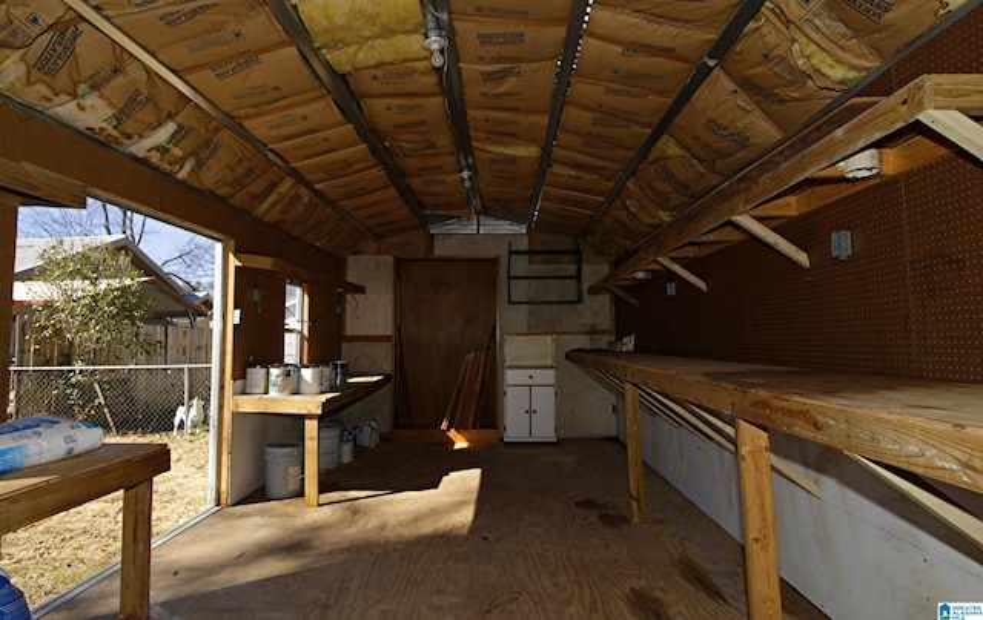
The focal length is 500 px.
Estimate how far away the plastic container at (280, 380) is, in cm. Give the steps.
Edges: (280, 365), (280, 395)
Actual span: about 23.9 cm
Apparent span = 395 - 365 = 30 px
Distance = focal length * actual span / apparent span = 500 * 23.9 / 30 = 398.3 cm
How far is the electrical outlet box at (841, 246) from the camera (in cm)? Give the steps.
Edges: (841, 229), (841, 260)
Actual span: about 13.3 cm
Apparent span = 260 - 229 = 31 px
Distance = focal length * actual span / apparent span = 500 * 13.3 / 31 = 214.5 cm
